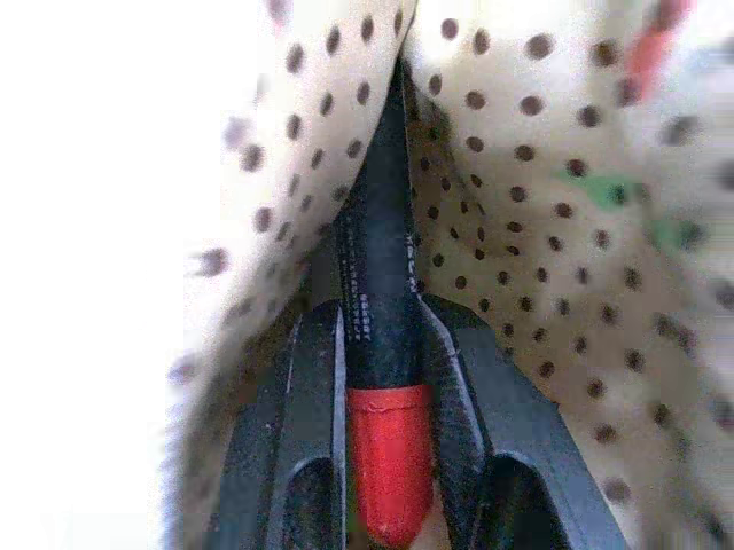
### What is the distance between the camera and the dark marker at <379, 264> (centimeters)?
around 9.0 cm

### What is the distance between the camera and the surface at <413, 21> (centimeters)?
around 8.2 cm

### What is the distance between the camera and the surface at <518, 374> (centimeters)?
around 6.9 cm

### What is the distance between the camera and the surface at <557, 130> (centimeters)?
around 7.3 cm

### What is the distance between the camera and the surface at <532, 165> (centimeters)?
around 7.9 cm

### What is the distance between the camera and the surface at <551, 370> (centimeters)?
around 9.1 cm

